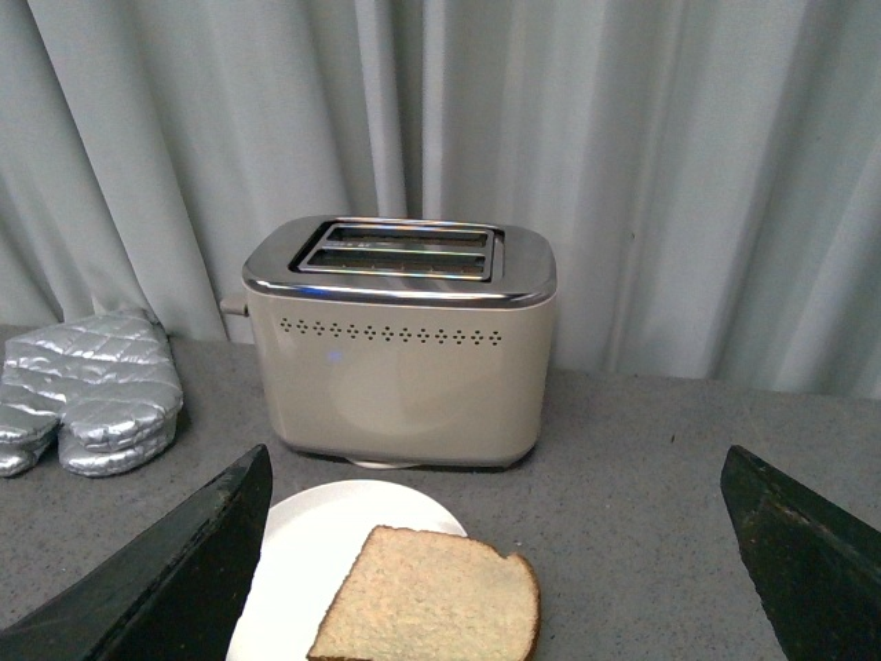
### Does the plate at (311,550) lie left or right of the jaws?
left

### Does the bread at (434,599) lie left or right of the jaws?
left

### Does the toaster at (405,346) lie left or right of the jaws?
left

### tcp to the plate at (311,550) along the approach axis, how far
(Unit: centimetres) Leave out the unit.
20.5

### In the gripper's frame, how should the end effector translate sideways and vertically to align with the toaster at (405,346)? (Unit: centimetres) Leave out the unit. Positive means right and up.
[-3.6, -14.5]

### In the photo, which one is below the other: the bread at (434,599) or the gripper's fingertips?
the bread at (434,599)

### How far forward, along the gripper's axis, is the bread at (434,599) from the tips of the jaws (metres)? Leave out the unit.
0.146

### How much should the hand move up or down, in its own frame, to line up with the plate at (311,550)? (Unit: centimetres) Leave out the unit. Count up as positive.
-28.2

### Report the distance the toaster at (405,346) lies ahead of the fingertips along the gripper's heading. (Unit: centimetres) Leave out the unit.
28.2

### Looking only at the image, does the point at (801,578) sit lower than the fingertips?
yes

